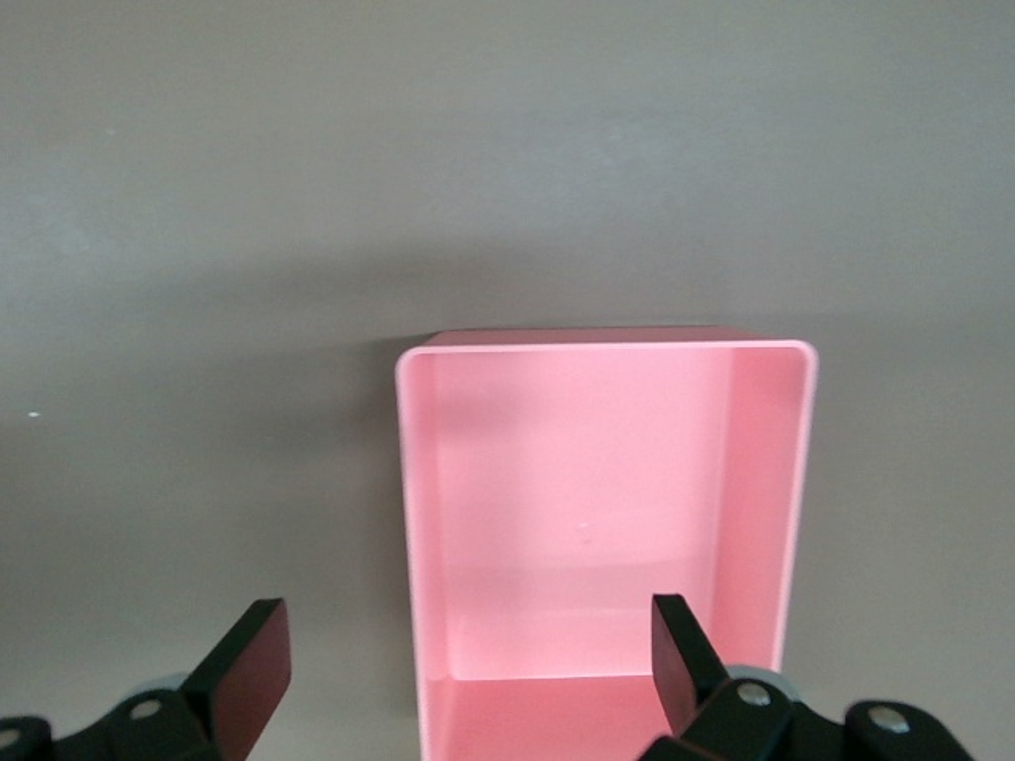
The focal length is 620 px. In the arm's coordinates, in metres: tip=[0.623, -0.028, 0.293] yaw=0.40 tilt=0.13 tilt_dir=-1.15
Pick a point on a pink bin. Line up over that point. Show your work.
Pink bin: at (590, 471)
Going straight down, the gripper lands at: (490, 367)
Gap right in the image ≈ 0.075 m
Gap up in the image ≈ -0.084 m
Image right, in the arm's axes = (cos(yaw), sin(yaw)) = (cos(0.40), sin(0.40)) = (0.921, 0.389)
Image up, in the arm's axes = (-sin(yaw), cos(yaw)) = (-0.389, 0.921)
Move = gap right × image right + gap up × image up = 0.075 × (0.921, 0.389) + (-0.084) × (-0.389, 0.921) = (0.102, -0.048) m
Goal = tip + move = (0.623, -0.028) + (0.102, -0.048) = (0.725, -0.076) m
Distance to move = √(0.102² + (-0.048)²) = 0.113 m
Lined up already (within 0.02 m)? 0.113 ≥ 0.02, so no
